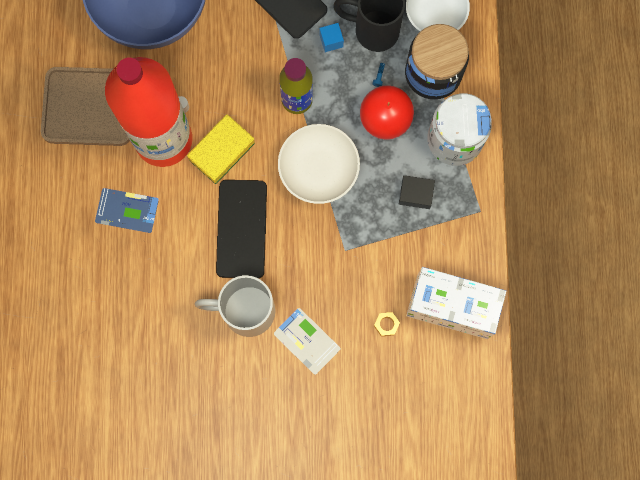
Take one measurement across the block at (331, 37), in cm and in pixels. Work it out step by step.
Physical size ≈ 3.7 cm
Edges: (328, 25), (335, 49)
Size in the image = √((335 - 328)² + (49 - 25)²) = 25 px
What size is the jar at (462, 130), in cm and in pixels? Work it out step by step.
Physical size ≈ 8.3 cm
Edges: (433, 116), (485, 142)
Size in the image = √((485 - 433)² + (142 - 116)²) = 58 px
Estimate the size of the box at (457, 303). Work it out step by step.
Physical size ≈ 12.3 cm
Edges: (413, 291), (499, 315)
Size in the image = √((499 - 413)² + (315 - 291)²) = 89 px
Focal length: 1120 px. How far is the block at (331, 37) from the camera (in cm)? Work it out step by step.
Depth = focal length · physical size / size in the image = 1120 · 3.7 / 25 = 165.8 cm
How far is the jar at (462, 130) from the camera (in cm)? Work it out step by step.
Depth = focal length · physical size / size in the image = 1120 · 8.3 / 58 = 160.3 cm
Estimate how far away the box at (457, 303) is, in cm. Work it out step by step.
Depth = focal length · physical size / size in the image = 1120 · 12.3 / 89 = 154.8 cm
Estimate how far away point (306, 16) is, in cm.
169.9
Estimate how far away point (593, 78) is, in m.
2.612
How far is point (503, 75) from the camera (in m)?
2.613
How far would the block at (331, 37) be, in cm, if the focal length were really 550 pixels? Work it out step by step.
Depth = focal length · physical size / size in the image = 550 · 3.7 / 25 = 81.4 cm
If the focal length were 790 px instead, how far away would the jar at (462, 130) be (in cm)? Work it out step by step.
Depth = focal length · physical size / size in the image = 790 · 8.3 / 58 = 113.1 cm
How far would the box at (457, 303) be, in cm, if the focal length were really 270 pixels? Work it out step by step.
Depth = focal length · physical size / size in the image = 270 · 12.3 / 89 = 37.3 cm
